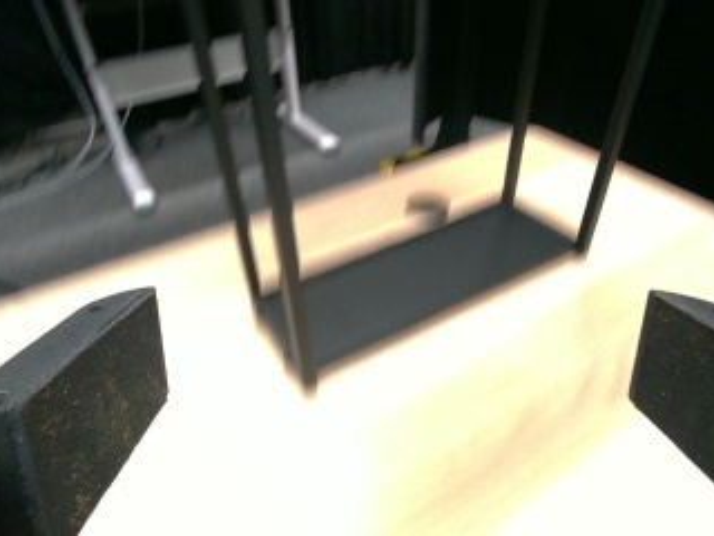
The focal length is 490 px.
**Question:** Compute the depth of the rack near (416,273) in camera coordinates.
[A] 141.6 cm
[B] 78.8 cm
[C] 24.4 cm
[D] 43.8 cm
**Answer:** D

**Question:** I'd like to know the distance between the rack near (416,273) and the spot at (514,456).
[A] 37.3 cm
[B] 18.1 cm
**Answer:** B

**Question:** what's the gap in depth from the spot at (547,396) to the spot at (587,257)
[A] 11.8 cm
[B] 39.1 cm
[C] 70.9 cm
[D] 21.5 cm
**Answer:** A

**Question:** What's the z-distance of the spot at (166,128) from the camera?
[A] 496.8 cm
[B] 226.6 cm
[C] 1089.6 cm
**Answer:** B

**Question:** Seen from the camera, which is farther off, the spot at (514,456) or the spot at (10,257)?
[A] the spot at (514,456)
[B] the spot at (10,257)
**Answer:** B

**Question:** From where this photo was taken, how far away is the spot at (480,97)?
[A] 82.9 cm
[B] 159.3 cm
[C] 43.2 cm
[D] 22.5 cm
**Answer:** B

